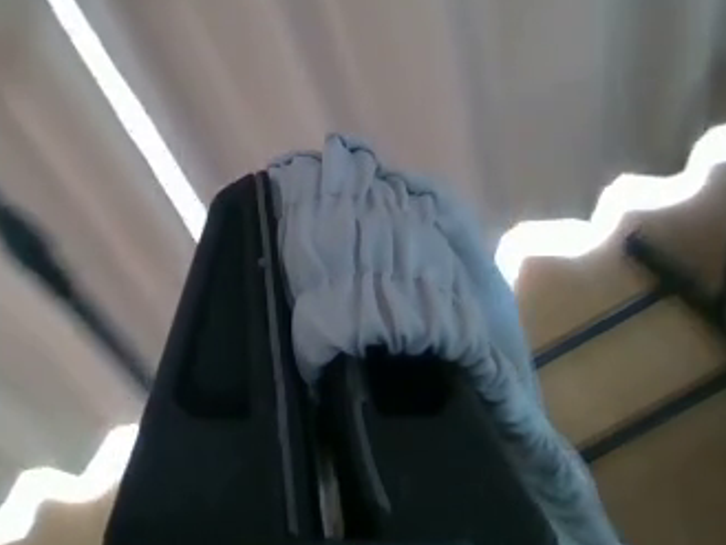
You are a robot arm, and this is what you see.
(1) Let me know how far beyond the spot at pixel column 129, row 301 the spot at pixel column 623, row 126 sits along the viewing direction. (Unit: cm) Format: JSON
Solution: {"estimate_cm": 18.7}
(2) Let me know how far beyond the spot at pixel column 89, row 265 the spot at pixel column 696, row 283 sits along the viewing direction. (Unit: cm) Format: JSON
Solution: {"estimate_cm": 29.8}
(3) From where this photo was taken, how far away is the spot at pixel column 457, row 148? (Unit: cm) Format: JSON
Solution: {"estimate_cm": 110.5}
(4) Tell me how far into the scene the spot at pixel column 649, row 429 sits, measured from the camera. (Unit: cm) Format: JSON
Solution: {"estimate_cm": 117.5}
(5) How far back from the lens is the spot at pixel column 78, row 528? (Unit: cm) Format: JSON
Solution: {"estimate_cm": 126.5}
